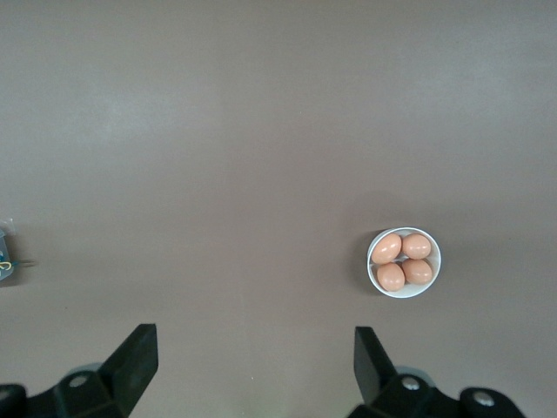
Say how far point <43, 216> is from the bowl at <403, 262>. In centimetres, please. approx. 61.4 cm
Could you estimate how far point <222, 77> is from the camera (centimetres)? approx. 53.1 cm
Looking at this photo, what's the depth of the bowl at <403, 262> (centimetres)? approx. 56.2 cm
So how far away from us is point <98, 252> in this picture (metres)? approx. 0.580 m
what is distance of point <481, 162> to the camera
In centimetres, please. approx. 55.5 cm
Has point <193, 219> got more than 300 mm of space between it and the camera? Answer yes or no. yes
